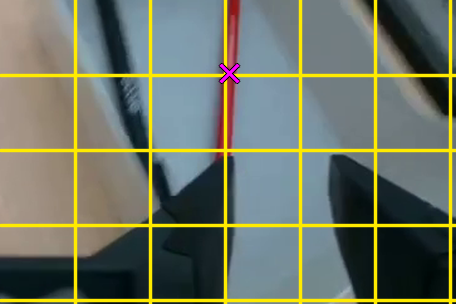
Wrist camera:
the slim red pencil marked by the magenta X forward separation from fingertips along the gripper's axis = 11.1 cm
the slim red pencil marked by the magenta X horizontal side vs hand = left
